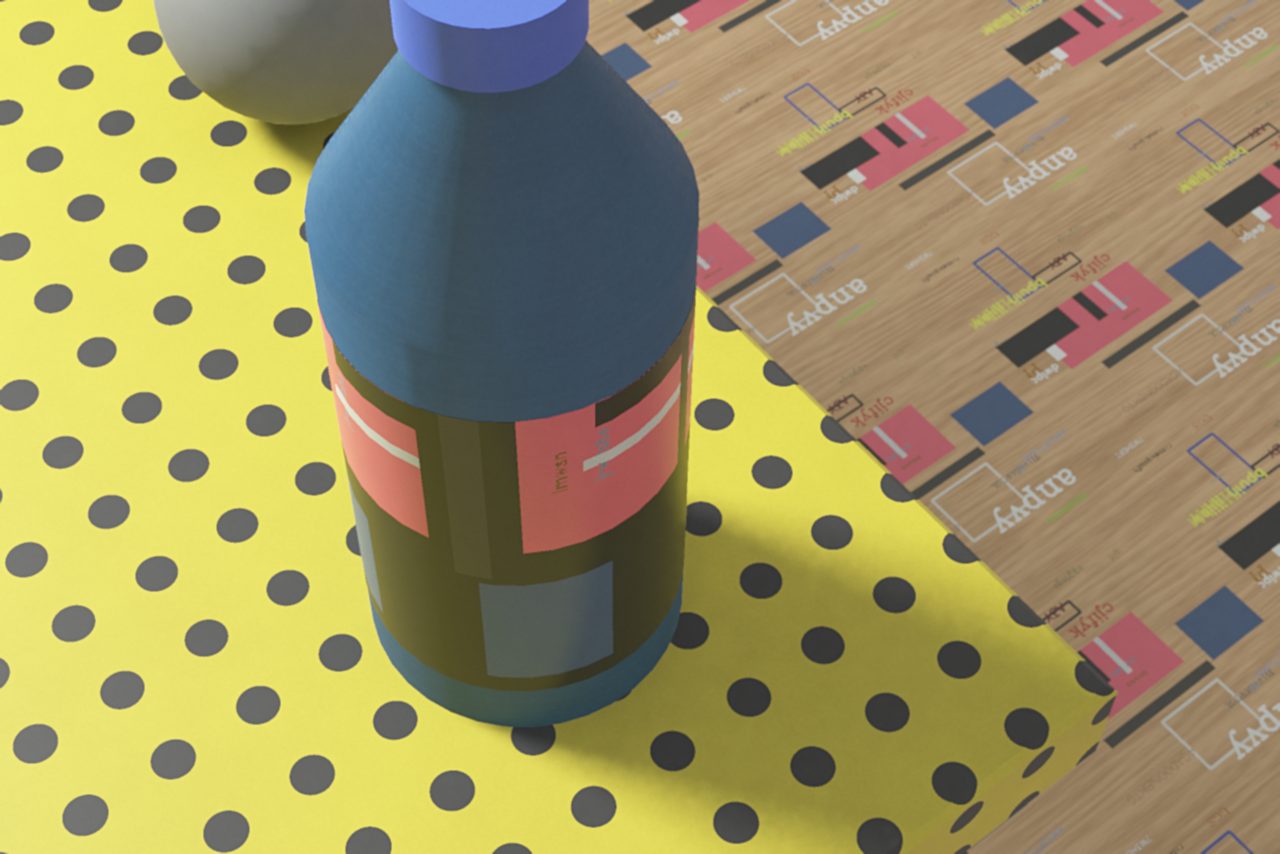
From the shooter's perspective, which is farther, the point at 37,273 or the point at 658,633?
the point at 37,273

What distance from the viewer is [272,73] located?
50.7 centimetres

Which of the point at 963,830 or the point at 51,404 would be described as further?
the point at 51,404

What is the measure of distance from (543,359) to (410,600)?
0.088 metres

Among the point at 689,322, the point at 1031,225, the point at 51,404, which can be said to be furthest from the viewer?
the point at 1031,225

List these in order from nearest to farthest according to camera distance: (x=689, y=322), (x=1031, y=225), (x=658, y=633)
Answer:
1. (x=689, y=322)
2. (x=658, y=633)
3. (x=1031, y=225)

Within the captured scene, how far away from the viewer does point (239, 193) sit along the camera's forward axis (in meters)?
0.533

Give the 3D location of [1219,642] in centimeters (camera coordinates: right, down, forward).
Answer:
(35.8, 13.3, 135.6)

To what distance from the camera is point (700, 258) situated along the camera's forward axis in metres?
1.536

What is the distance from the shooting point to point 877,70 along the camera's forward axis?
1647 millimetres

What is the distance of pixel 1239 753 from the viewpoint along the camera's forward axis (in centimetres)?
131.0

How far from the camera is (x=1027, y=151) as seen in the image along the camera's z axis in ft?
5.246

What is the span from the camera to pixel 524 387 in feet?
1.166

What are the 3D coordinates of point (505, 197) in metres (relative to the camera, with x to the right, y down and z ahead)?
(-0.021, -0.035, 0.338)

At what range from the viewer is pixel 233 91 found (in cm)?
51.5

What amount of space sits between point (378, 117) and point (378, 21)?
174mm

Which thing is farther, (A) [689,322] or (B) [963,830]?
(B) [963,830]

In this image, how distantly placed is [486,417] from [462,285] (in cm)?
2.7

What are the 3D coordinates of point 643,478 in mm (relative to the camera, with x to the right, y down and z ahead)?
(1, 9, 394)

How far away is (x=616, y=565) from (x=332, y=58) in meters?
0.163

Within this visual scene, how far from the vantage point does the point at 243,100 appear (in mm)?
517

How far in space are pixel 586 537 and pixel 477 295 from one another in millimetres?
68

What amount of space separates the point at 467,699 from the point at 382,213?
0.131 m
